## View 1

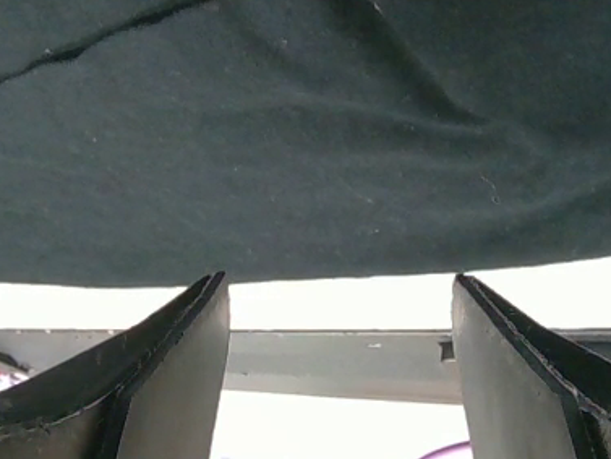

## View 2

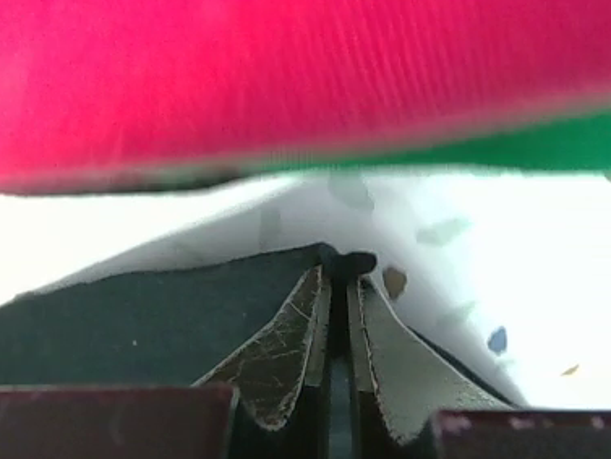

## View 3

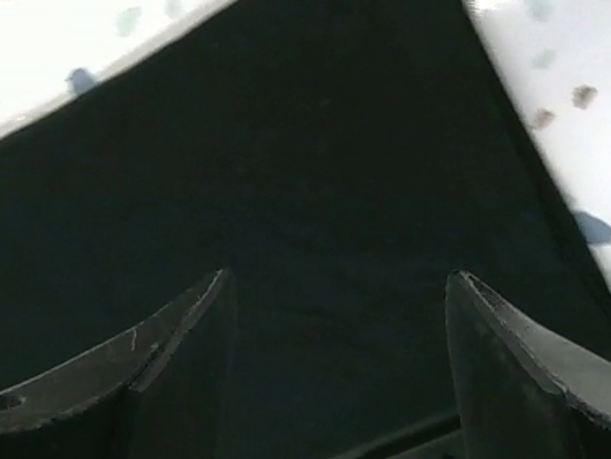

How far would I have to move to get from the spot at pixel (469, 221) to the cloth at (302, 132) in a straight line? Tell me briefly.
7.7 centimeters or so.

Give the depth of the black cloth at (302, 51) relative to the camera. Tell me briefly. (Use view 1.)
Its depth is about 14.7 centimeters.

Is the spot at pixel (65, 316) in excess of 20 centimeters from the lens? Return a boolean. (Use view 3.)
true

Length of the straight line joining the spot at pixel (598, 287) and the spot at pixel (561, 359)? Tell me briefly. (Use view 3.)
Straight line: 19.9 centimeters.

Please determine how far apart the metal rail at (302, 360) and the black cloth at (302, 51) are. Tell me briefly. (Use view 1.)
About 27.3 centimeters apart.

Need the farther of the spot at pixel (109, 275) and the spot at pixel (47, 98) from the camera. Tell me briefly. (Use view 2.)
the spot at pixel (109, 275)

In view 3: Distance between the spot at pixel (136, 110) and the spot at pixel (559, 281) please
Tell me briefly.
Approximately 18.8 centimeters.

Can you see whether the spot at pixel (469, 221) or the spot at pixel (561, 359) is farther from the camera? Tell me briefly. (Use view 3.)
The spot at pixel (469, 221) is more distant.

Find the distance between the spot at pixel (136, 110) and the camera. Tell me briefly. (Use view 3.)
Roughly 25.0 centimeters.

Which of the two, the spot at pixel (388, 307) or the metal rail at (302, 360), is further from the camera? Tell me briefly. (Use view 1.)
It's the metal rail at (302, 360).

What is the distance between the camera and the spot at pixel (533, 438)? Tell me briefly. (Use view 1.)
8.4 centimeters.

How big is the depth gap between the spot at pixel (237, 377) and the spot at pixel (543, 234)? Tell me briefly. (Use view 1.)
26.6 centimeters.

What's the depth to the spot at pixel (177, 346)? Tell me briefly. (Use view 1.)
Somewhere near 10.2 centimeters.

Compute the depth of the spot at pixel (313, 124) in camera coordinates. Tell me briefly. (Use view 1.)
Around 17.3 centimeters.

